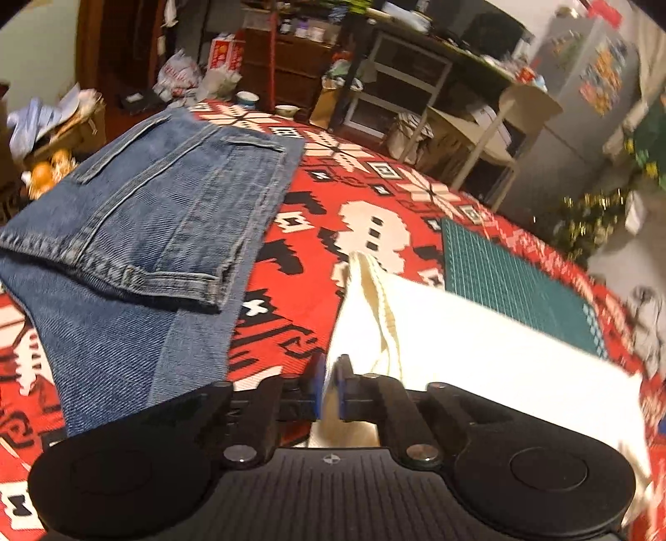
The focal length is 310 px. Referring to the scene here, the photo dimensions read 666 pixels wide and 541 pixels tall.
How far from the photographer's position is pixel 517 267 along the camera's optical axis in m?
0.325

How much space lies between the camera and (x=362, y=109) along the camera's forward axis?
1.662 m

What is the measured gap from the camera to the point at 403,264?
255 mm

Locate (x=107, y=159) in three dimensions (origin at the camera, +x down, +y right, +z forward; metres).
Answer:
(-0.100, -0.171, 0.174)

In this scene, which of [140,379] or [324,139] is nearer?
[140,379]

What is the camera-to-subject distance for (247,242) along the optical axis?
182 mm

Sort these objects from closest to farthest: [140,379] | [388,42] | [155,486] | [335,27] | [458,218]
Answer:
[155,486] < [140,379] < [458,218] < [335,27] < [388,42]

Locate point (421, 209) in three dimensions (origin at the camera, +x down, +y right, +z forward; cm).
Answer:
(-8.9, 9.7, 32.2)

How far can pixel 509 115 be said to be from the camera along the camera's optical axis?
2.637 ft

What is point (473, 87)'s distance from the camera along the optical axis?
51.79 inches

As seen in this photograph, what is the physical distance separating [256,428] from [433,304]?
18.3 centimetres

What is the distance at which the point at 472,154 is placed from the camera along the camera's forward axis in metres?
0.908

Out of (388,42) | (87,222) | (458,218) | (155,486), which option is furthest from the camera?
(388,42)

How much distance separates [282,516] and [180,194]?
194mm

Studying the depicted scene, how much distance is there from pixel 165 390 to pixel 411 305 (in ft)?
0.541

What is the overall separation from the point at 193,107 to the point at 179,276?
1.050 ft

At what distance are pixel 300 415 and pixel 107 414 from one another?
0.084m

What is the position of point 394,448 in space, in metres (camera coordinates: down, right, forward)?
(0.035, 0.014, 0.062)

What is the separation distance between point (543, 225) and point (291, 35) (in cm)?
174.2

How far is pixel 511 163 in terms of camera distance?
3.374 ft

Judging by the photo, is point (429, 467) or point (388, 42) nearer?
point (429, 467)

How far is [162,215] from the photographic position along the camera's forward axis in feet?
0.541
